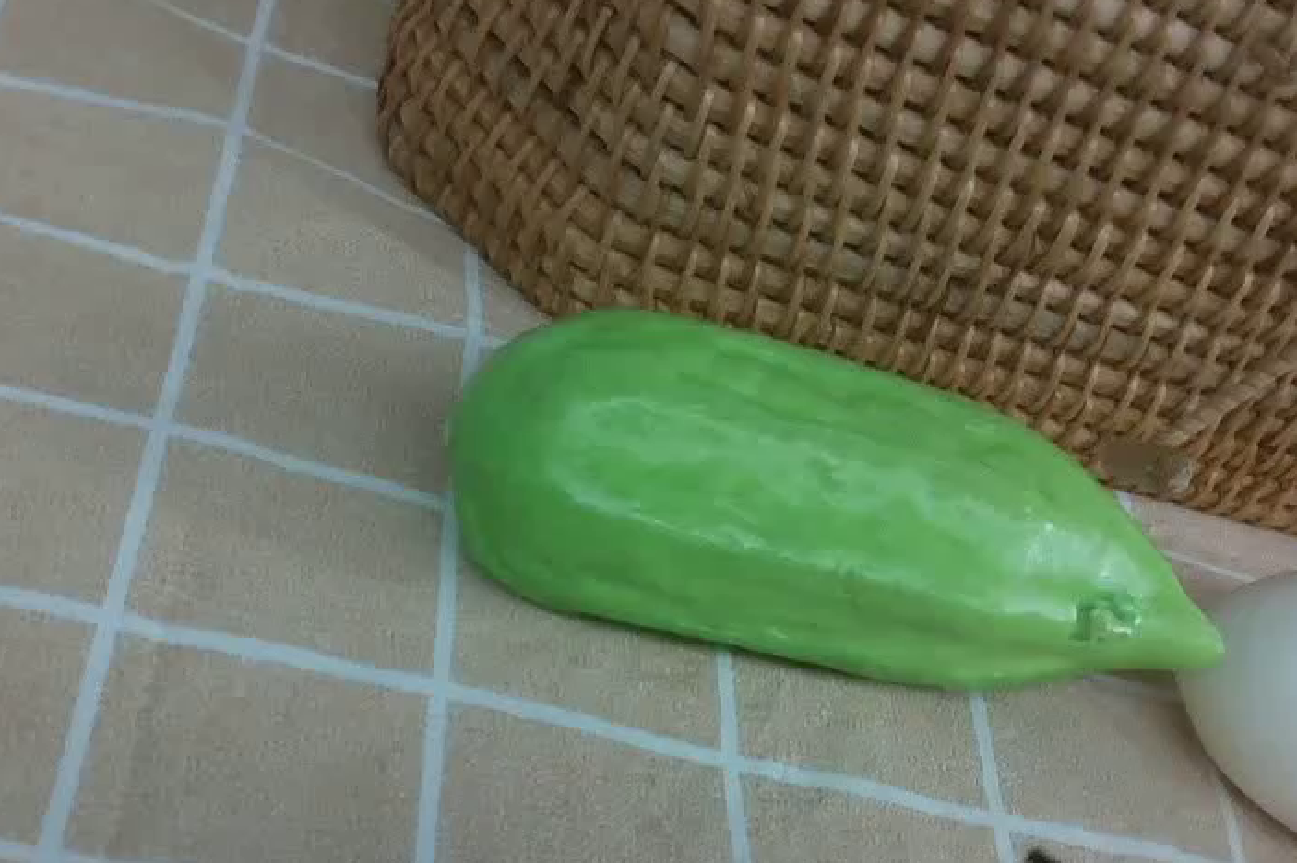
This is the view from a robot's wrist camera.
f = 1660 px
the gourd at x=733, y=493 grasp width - 47 mm
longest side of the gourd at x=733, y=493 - 118 mm
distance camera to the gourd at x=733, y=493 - 241 mm
